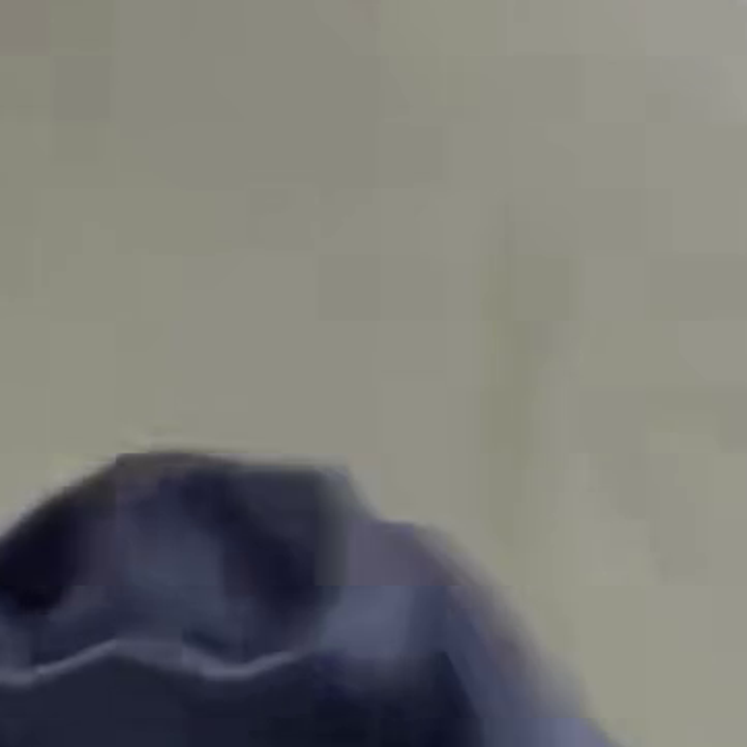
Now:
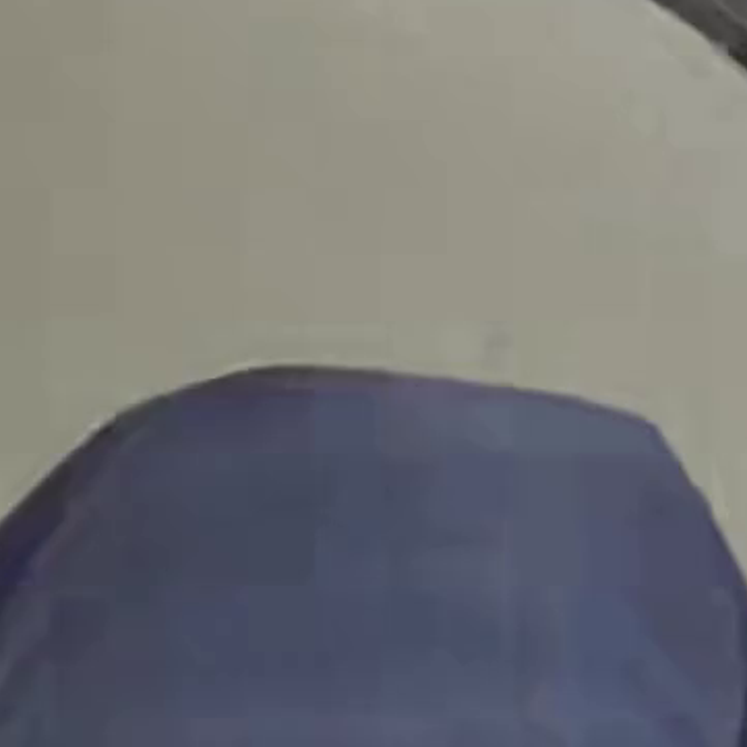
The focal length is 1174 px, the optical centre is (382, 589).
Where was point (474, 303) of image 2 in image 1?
[509, 97]
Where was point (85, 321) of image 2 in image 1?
out of view
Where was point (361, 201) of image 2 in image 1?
out of view
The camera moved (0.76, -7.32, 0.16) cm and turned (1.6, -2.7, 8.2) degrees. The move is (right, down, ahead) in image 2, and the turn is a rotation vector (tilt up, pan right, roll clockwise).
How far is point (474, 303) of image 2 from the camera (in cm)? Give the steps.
Match in image 1: (509, 97)
Lens distortion: too large to triangulate
Depth ≈ 40.2 cm
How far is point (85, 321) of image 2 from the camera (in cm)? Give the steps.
Match in image 1: out of view, so can't triangulate
Depth ≈ 28.8 cm
